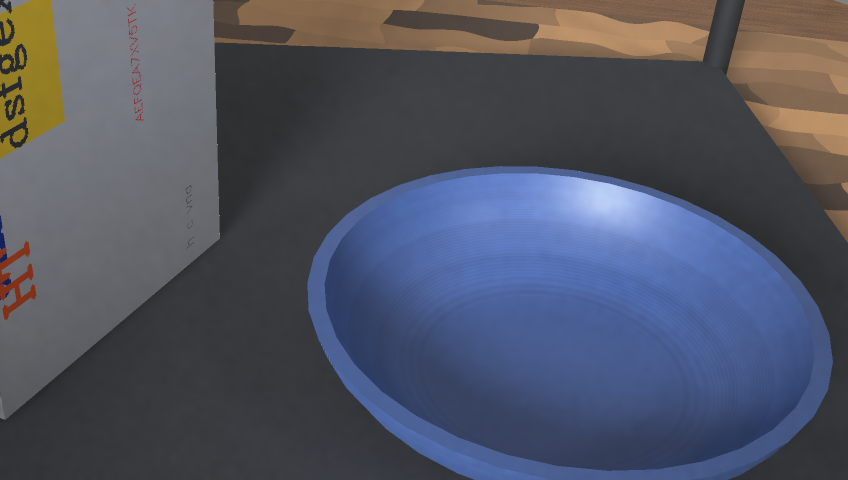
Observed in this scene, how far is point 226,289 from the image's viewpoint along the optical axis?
0.738 ft

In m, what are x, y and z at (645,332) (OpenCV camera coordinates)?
(0.044, 0.018, 0.217)

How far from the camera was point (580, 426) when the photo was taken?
19.3 centimetres

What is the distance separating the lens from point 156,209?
212 mm

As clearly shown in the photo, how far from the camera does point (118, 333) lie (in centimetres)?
21.0

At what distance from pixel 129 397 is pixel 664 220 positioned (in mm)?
111

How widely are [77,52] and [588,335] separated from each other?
0.354ft

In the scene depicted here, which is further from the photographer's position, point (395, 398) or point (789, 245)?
point (789, 245)

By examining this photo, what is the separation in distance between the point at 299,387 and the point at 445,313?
3.4cm

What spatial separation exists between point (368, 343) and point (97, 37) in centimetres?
7.1

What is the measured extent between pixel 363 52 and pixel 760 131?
11.7cm

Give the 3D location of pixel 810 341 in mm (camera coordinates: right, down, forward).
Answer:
(67, 18, 190)

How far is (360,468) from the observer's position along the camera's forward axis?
0.609 feet

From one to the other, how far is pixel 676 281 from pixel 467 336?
0.04m

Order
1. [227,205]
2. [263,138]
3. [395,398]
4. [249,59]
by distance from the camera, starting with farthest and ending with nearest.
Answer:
[249,59], [263,138], [227,205], [395,398]

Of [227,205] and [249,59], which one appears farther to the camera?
[249,59]

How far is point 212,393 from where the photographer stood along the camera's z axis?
198mm

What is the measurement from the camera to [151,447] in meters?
0.19

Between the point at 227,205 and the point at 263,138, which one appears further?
the point at 263,138

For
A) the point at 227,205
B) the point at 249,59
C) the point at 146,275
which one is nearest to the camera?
the point at 146,275

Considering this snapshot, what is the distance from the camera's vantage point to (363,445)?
0.624 feet

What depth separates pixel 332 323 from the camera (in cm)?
18.7

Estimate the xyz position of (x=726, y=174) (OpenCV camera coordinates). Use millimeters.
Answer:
(78, -17, 283)
